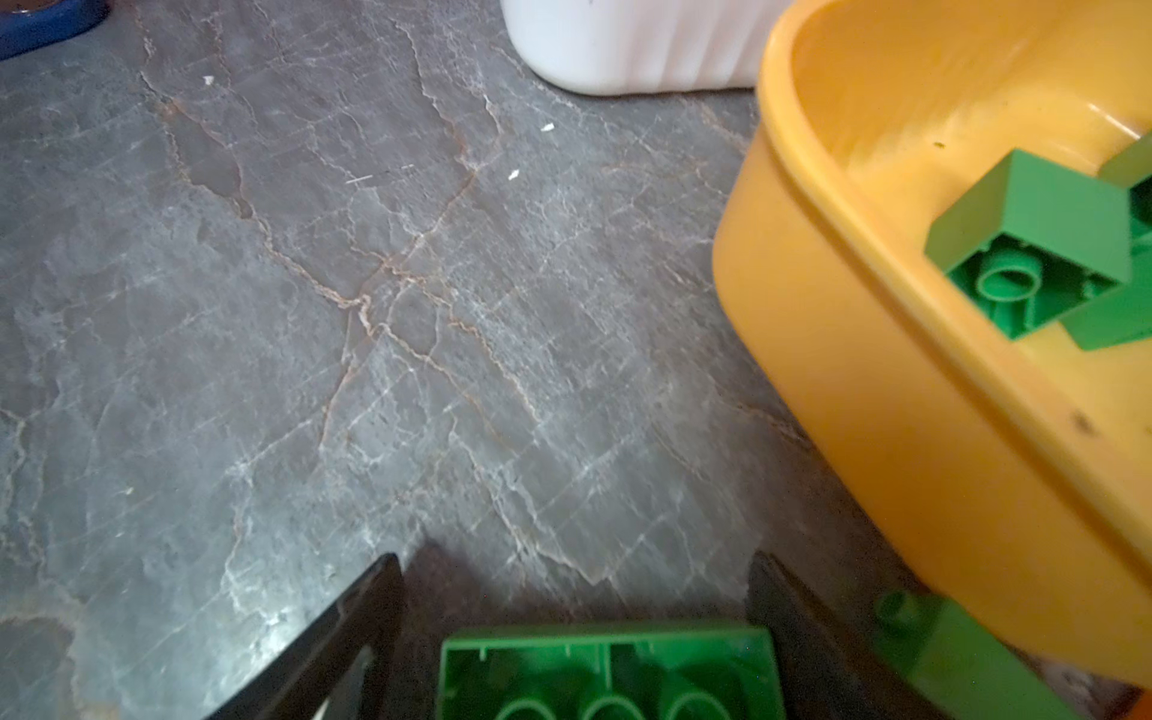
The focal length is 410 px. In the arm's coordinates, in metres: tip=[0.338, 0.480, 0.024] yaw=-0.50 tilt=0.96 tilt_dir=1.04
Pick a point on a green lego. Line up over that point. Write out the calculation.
Green lego: at (1029, 241)
Where the gripper would land: (562, 580)
Error right in the image ≈ 0.126 m
Error up in the image ≈ 0.076 m
Image right, in the arm's axes = (cos(yaw), sin(yaw)) = (cos(-0.50), sin(-0.50)) = (0.878, -0.479)
Image up, in the arm's axes = (-sin(yaw), cos(yaw)) = (0.479, 0.878)
Move = error right × image right + error up × image up = 0.126 × (0.878, -0.479) + 0.076 × (0.479, 0.878) = (0.147, 0.006) m
Goal = tip + move = (0.338, 0.480) + (0.147, 0.006) = (0.485, 0.486) m
Length of the move = √(0.147² + 0.006²) = 0.147 m
Lined up to begin with (within 0.02 m)? 0.147 ≥ 0.02, so no
